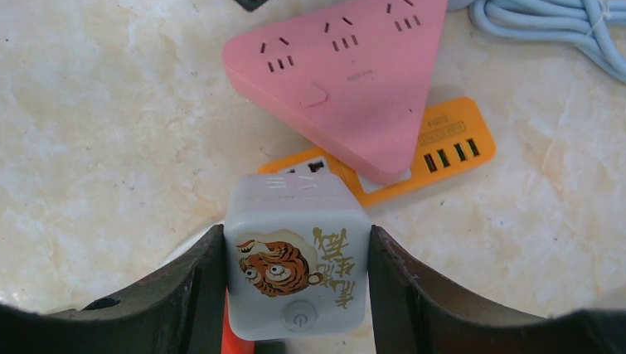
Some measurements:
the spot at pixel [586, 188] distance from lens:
302 millimetres
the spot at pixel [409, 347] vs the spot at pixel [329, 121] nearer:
the spot at pixel [409, 347]
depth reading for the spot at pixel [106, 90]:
245 millimetres
